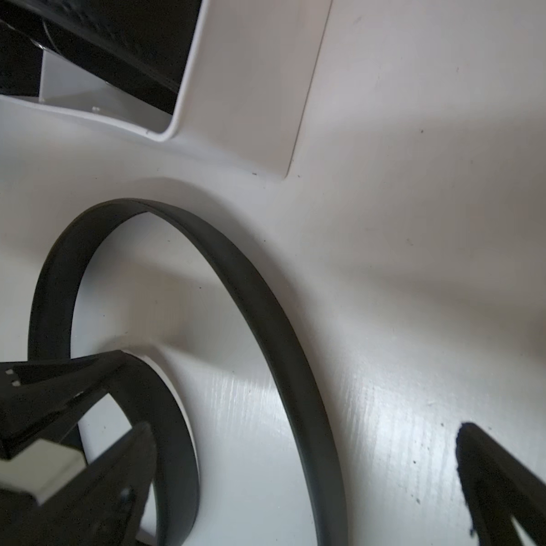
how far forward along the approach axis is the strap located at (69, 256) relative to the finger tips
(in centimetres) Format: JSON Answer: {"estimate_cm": 18.8}
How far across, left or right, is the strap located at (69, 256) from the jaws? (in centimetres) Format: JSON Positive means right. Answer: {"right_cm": -21.0}
